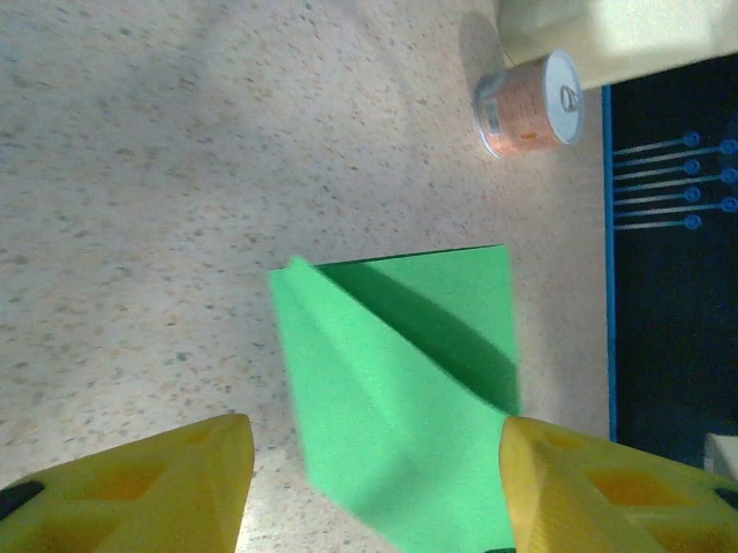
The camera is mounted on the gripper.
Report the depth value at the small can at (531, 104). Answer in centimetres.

35.1

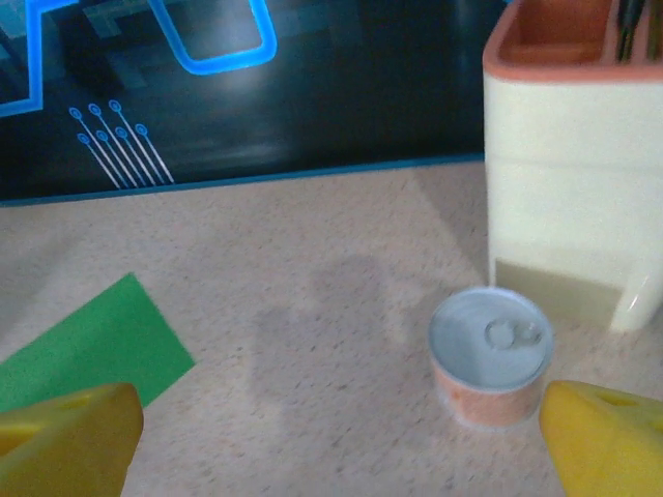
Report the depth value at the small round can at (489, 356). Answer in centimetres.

24.8

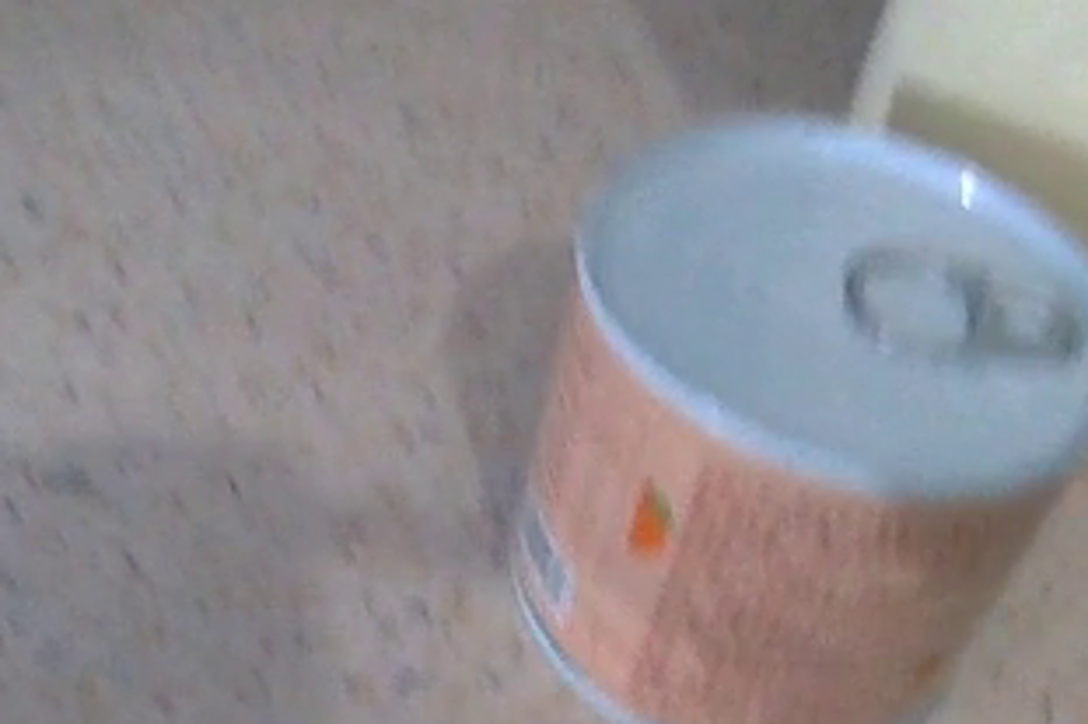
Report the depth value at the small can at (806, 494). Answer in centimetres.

16.2

